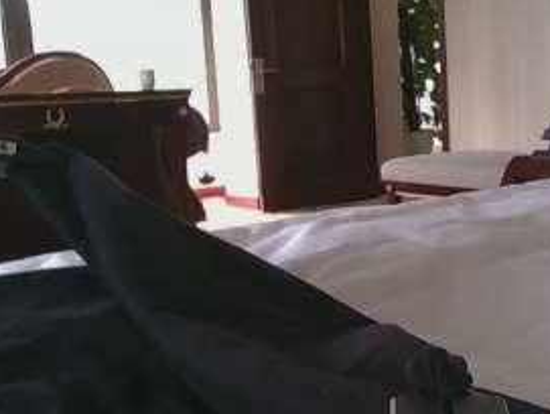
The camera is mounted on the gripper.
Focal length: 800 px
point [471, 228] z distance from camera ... 73 cm
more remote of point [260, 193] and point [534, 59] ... point [260, 193]
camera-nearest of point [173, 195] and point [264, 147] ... point [173, 195]
